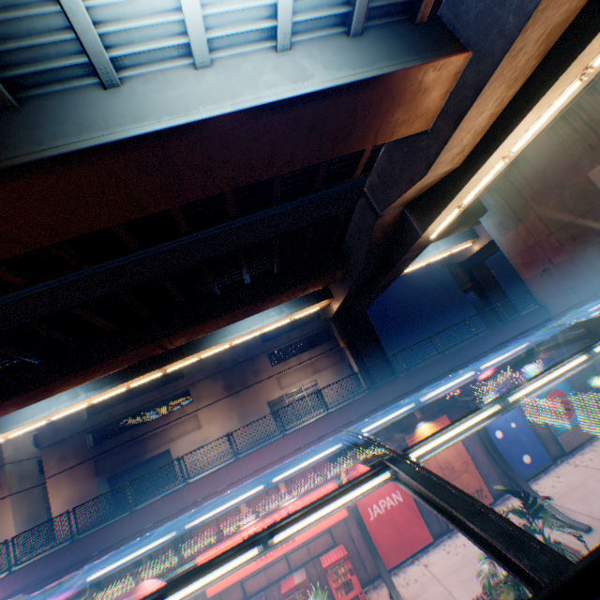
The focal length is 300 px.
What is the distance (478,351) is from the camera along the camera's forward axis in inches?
675

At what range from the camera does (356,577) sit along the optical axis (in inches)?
486

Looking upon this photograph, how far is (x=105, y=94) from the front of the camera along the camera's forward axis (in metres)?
5.60

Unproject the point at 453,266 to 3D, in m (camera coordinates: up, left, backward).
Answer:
(3.35, -15.43, -30.20)

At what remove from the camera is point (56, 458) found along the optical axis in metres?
31.2

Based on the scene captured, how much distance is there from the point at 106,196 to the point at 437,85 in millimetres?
8156

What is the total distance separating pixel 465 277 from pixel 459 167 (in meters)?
22.5

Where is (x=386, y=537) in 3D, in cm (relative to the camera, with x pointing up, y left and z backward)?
(-1082, -395, -1366)

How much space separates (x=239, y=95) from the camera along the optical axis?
231 inches

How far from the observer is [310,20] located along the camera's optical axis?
627 centimetres

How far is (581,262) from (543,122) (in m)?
11.2

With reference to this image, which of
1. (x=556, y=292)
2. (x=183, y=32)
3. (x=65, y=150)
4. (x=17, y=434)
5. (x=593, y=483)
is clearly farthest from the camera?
(x=17, y=434)

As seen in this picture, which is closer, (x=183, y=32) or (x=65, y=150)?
(x=65, y=150)

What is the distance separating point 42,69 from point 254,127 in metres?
3.67

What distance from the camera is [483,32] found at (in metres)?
6.50

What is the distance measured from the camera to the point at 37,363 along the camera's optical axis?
14.3m

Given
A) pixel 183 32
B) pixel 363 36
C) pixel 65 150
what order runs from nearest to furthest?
1. pixel 65 150
2. pixel 183 32
3. pixel 363 36

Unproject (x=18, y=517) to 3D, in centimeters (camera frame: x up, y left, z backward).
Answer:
(-2138, 2763, -2942)

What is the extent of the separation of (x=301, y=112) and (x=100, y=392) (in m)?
20.4

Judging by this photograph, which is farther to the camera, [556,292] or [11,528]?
[11,528]

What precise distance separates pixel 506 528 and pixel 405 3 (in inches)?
391

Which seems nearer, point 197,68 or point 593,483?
point 197,68

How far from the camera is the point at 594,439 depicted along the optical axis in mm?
15906
